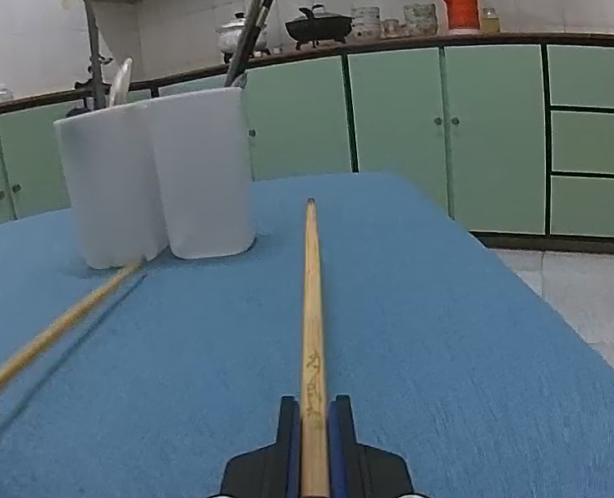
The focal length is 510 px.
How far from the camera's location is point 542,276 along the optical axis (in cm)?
152.3

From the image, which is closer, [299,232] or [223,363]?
[223,363]

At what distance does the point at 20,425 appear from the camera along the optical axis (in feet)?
0.591

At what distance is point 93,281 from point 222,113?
0.156 m

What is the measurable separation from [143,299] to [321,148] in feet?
5.751

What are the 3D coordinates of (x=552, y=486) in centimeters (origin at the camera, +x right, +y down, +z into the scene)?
(7.4, 7.0, 12.7)

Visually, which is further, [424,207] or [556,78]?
[556,78]

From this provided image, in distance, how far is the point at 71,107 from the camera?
1795 mm

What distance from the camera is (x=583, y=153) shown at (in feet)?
5.135

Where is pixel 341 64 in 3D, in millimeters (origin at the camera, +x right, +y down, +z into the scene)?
(128, -708, 1841)

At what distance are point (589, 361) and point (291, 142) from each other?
6.317 feet

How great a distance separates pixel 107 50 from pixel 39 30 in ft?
1.593

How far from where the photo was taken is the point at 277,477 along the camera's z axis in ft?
0.281

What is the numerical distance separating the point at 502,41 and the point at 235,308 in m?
1.654

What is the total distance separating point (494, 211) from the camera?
178.0cm

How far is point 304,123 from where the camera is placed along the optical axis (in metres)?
1.987

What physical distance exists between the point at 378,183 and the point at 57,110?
162.0 centimetres

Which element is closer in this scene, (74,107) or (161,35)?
(74,107)

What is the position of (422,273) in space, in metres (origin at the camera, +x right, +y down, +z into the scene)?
(0.070, 0.015, 0.300)

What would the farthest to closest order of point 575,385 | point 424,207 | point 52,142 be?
point 52,142, point 424,207, point 575,385

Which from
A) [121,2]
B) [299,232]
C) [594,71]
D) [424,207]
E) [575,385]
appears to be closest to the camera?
[575,385]

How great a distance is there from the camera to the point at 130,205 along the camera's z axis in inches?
14.67

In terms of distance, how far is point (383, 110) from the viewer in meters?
1.833
